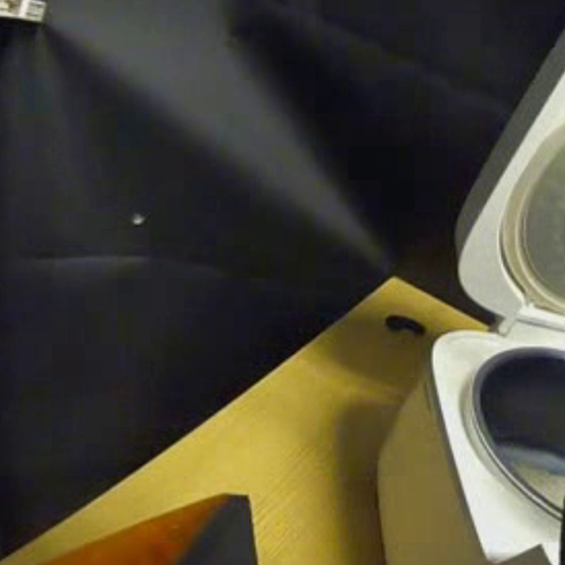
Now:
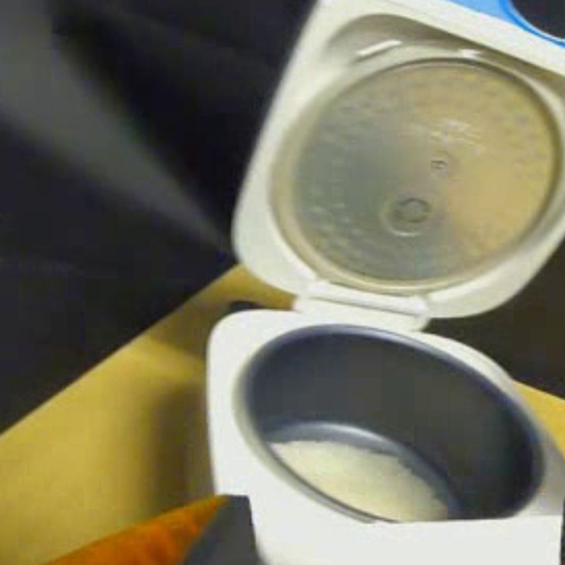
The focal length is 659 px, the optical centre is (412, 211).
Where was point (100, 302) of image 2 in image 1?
[244, 308]
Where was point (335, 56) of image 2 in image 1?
out of view
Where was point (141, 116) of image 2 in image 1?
[317, 124]
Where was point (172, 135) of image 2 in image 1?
[339, 144]
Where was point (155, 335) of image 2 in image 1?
[319, 347]
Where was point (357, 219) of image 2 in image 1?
out of view
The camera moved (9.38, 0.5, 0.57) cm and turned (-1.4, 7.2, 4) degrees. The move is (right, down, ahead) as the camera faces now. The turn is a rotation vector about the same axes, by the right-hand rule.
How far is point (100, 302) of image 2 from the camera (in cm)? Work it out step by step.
In image 1: (244, 308)
Lens distortion: too large to triangulate
Depth by eye ≈ 74.6 cm
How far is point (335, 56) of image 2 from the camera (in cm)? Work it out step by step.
In image 1: out of view, so can't triangulate
Depth by eye ≈ 36.1 cm
